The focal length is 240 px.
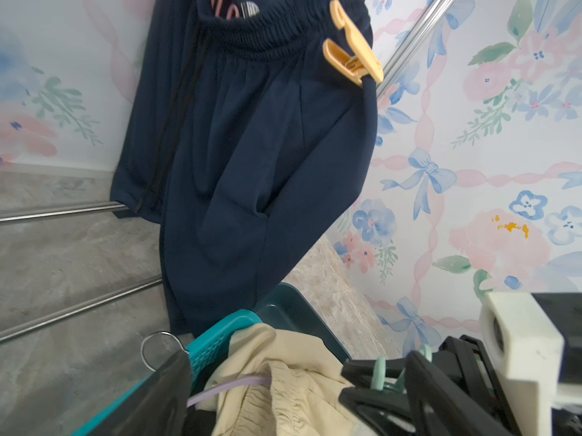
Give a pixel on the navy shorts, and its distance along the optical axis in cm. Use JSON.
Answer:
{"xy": [253, 151], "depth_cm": 25.1}

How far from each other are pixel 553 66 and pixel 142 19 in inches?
31.19

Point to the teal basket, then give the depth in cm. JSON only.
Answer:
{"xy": [215, 343], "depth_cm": 35.2}

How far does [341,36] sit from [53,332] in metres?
0.461

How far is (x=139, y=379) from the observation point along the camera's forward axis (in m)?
0.343

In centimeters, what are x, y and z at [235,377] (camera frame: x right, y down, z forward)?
(-7.1, 19.3, 31.5)

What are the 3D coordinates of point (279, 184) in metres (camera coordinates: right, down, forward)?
(-0.011, -0.032, 0.254)

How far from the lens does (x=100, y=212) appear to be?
0.465 metres

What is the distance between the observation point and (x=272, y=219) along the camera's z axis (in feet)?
0.863

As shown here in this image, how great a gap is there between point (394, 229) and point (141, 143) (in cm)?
67.1

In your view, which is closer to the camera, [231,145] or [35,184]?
[231,145]

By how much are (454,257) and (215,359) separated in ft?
2.004

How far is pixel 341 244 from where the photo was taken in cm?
87.8

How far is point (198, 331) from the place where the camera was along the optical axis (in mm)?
395

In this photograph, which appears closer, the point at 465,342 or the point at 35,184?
the point at 465,342

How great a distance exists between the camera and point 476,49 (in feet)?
1.924

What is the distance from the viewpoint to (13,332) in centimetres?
30.9

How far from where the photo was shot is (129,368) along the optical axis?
34.4 centimetres

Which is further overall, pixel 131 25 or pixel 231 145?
pixel 131 25
